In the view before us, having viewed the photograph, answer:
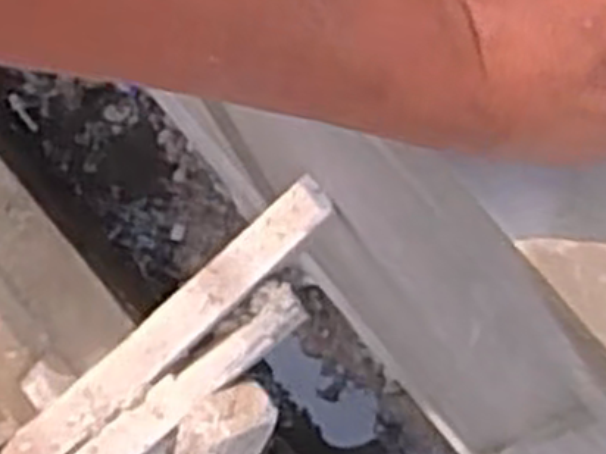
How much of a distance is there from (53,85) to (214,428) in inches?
74.28

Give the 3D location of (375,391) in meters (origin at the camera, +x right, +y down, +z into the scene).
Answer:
(0.148, 0.332, 2.387)

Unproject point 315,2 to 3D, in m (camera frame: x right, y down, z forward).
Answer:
(0.003, -0.048, 0.246)

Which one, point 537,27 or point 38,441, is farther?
point 38,441

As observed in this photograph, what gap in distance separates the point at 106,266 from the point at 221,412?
5.631ft

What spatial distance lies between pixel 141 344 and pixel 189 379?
4.3 cm

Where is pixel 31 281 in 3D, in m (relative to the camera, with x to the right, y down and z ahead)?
(-0.500, 0.098, 2.248)

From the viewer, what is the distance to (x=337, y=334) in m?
2.394

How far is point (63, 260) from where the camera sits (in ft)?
7.399

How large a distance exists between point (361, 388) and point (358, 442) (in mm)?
110

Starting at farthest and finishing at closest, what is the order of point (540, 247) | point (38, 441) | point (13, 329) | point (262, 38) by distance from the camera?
point (13, 329)
point (38, 441)
point (540, 247)
point (262, 38)

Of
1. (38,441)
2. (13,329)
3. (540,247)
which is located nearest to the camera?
(540,247)

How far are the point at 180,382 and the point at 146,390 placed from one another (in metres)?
0.025

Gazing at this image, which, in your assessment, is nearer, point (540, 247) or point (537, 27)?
point (537, 27)

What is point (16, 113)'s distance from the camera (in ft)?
8.558

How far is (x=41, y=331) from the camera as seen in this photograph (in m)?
2.225

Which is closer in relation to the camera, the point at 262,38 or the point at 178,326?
the point at 262,38

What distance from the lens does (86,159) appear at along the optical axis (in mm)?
2570

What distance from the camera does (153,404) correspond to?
2.875 feet

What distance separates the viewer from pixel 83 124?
2.587 m

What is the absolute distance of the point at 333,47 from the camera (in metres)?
0.253

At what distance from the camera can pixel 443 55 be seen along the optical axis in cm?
26.1

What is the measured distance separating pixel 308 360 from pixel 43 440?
5.167ft
